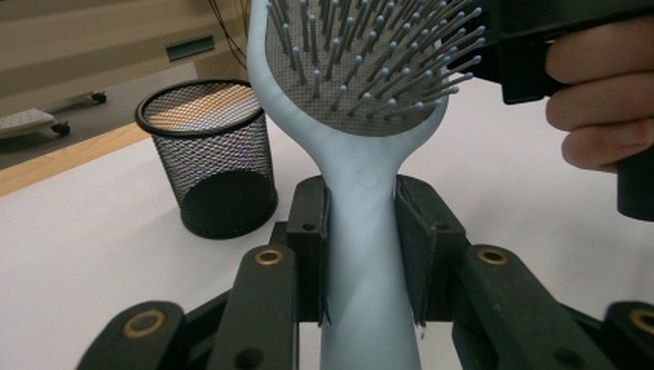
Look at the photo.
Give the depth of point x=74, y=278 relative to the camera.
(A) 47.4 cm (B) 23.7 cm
(B) 23.7 cm
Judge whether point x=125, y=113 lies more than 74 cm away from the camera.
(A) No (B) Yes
(B) Yes
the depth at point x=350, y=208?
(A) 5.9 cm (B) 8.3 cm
(B) 8.3 cm
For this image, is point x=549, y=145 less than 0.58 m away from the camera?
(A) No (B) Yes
(B) Yes
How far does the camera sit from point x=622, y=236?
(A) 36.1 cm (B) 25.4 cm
(B) 25.4 cm
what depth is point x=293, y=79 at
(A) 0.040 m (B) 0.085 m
(B) 0.085 m
